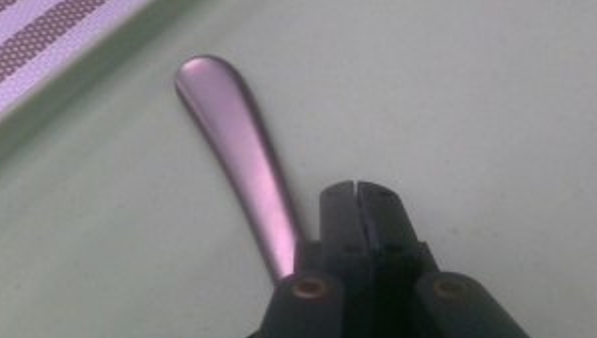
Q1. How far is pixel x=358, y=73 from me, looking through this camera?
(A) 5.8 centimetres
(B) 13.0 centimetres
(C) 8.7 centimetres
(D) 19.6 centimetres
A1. (B) 13.0 centimetres

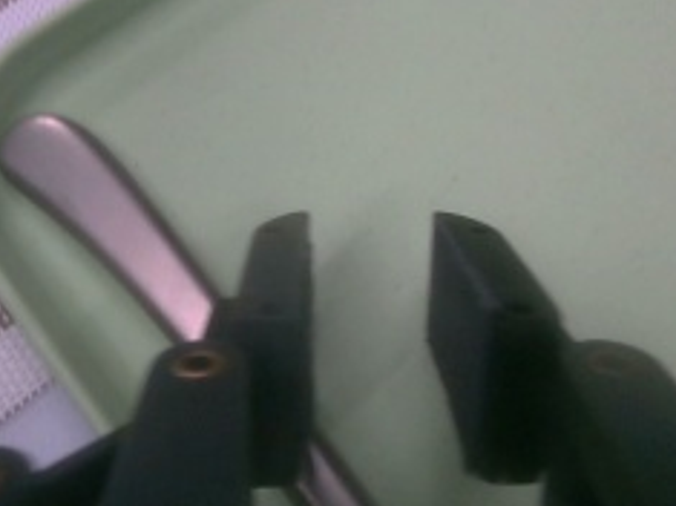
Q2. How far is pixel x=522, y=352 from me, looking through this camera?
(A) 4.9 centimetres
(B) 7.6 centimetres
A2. (B) 7.6 centimetres

